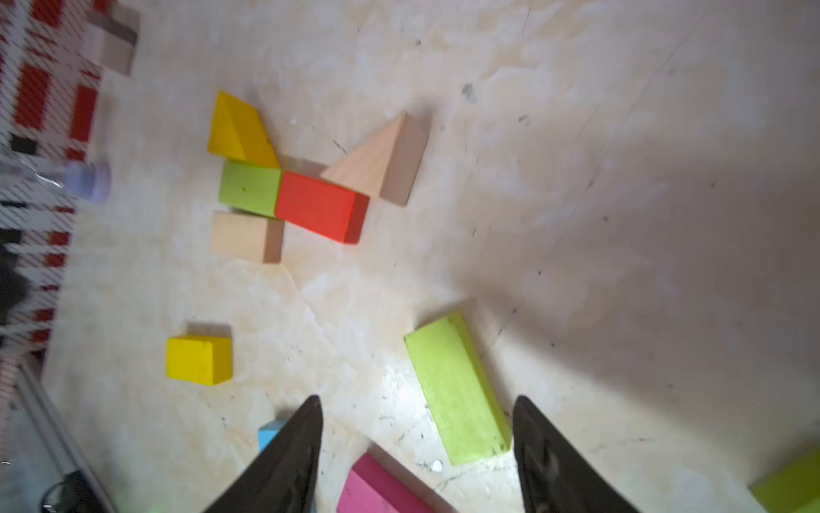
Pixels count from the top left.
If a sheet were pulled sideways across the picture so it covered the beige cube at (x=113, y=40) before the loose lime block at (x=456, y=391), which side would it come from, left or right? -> Left
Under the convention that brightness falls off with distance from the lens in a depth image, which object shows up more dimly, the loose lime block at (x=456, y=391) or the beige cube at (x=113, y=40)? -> The beige cube
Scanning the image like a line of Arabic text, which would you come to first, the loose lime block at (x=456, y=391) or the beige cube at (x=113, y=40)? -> The loose lime block
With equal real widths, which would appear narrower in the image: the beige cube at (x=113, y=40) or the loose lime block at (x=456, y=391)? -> The beige cube
